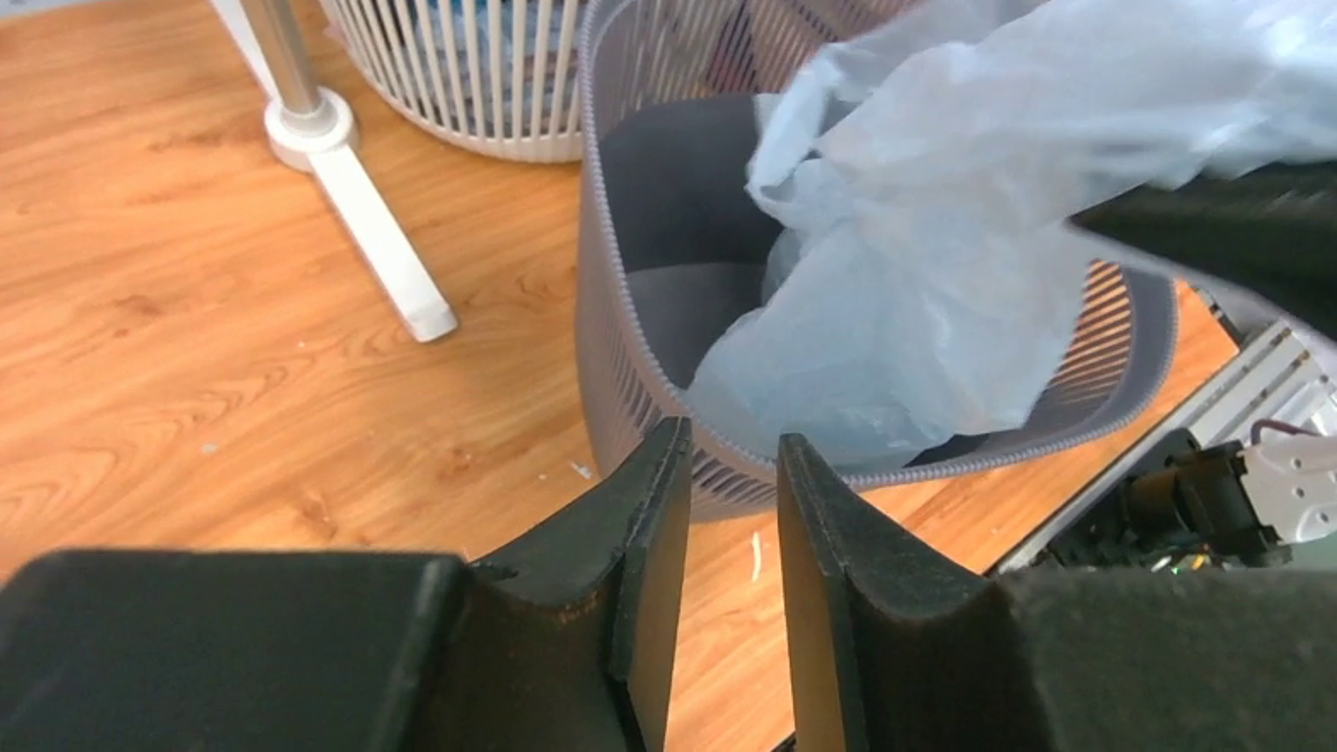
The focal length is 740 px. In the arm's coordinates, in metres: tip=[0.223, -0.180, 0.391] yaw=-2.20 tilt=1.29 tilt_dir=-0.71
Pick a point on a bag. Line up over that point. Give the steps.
Bag: at (955, 241)
Where the gripper would land: (583, 594)
Error right in the picture ≈ 0.025 m
Error up in the picture ≈ 0.025 m
Picture right, in the arm's axes = (cos(yaw), sin(yaw)) = (cos(-2.20), sin(-2.20)) = (-0.589, -0.808)
Picture up, in the arm's axes = (-sin(yaw), cos(yaw)) = (0.808, -0.589)
Move = error right × picture right + error up × picture up = 0.025 × (-0.589, -0.808) + 0.025 × (0.808, -0.589) = (0.005, -0.035) m
New position = tip + move = (0.223, -0.180) + (0.005, -0.035) = (0.228, -0.215) m
Length of the move = √(0.005² + (-0.035)²) = 0.035 m
Lined up before the move (within 0.02 m)? 0.035 ≥ 0.02, so no
